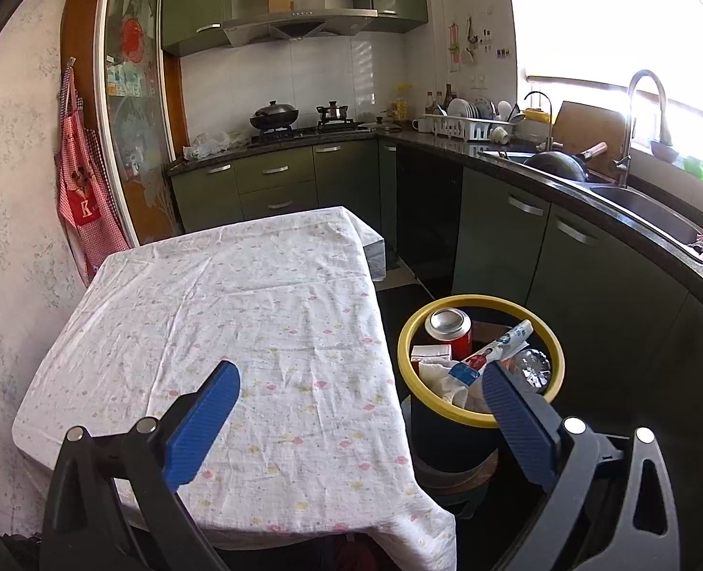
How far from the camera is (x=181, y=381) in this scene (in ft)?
0.917

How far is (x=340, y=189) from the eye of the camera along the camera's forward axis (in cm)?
172.4

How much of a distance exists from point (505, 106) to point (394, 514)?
1539 millimetres

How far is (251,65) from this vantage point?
1.558 meters

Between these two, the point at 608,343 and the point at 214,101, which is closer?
the point at 608,343

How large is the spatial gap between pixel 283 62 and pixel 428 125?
115.8cm

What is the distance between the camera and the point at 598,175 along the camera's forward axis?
69.7cm

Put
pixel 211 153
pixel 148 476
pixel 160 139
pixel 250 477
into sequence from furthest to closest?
pixel 211 153, pixel 160 139, pixel 250 477, pixel 148 476

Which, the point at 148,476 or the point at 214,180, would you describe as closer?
the point at 148,476

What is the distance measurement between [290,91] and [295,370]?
6.902 ft

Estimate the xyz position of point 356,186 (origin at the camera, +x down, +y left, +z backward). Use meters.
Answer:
(-0.608, -0.030, -1.735)

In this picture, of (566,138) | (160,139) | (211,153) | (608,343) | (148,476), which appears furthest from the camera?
(211,153)

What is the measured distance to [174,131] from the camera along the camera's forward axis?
4.849 feet

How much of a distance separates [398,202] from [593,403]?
132.2 cm

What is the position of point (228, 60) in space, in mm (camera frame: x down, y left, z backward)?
(-1587, 890, -1490)

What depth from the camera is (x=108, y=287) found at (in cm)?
47.0

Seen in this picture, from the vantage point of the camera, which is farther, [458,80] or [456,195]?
[458,80]

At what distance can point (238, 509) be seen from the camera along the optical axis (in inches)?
6.66

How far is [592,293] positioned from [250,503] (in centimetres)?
70.7

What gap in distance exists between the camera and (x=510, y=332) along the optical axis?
31.6 cm

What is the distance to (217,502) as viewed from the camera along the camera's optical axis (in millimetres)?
172

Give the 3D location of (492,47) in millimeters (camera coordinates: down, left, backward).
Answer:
(-1286, -752, -1049)

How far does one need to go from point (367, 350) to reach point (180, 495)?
242 millimetres
